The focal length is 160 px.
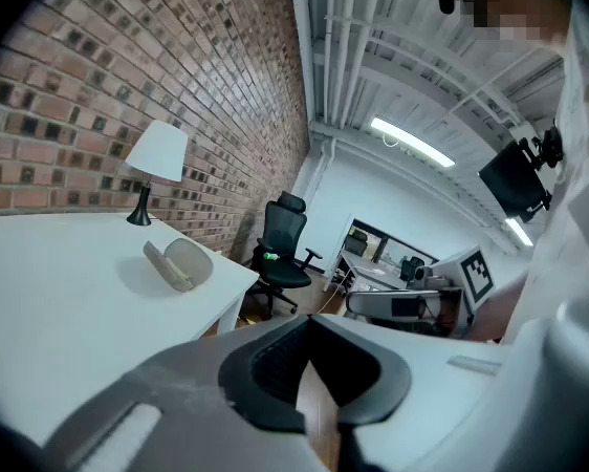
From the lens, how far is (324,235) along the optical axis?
3.167 metres

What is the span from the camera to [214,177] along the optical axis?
3.080 feet

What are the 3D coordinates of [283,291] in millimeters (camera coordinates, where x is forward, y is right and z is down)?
(2034, -149, 730)

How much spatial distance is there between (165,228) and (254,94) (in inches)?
39.56

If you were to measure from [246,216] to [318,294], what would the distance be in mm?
1549

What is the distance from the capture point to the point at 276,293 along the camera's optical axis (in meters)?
1.649

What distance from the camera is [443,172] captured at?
91.89 inches

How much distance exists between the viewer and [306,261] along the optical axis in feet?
5.593

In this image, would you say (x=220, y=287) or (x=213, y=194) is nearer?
(x=220, y=287)

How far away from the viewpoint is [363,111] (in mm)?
2040

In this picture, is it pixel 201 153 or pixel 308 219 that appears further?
pixel 308 219

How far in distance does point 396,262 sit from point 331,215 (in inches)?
74.84

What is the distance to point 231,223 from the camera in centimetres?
140.3

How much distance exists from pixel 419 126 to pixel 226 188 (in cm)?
275.2

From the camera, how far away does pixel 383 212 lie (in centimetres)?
299.9

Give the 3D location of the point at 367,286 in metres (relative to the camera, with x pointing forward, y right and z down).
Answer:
(1.215, 0.606, 0.430)

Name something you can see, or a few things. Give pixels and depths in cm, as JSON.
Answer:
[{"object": "case", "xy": [178, 264], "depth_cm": 35.0}]

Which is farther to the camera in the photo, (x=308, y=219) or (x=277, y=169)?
(x=308, y=219)
